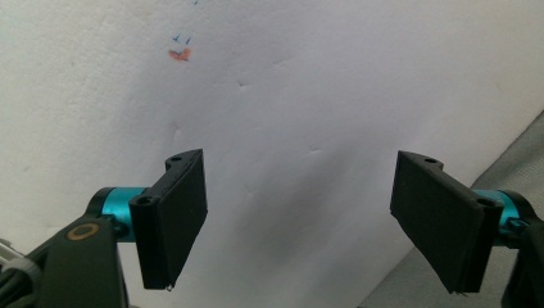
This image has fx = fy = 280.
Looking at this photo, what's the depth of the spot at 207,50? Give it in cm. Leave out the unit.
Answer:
11.6
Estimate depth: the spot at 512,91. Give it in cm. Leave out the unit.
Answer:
12.0
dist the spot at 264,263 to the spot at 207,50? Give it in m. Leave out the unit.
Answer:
0.106
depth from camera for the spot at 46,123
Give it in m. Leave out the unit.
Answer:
0.123
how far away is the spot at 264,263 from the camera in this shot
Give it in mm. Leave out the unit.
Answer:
143
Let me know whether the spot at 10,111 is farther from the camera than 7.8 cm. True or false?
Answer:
true
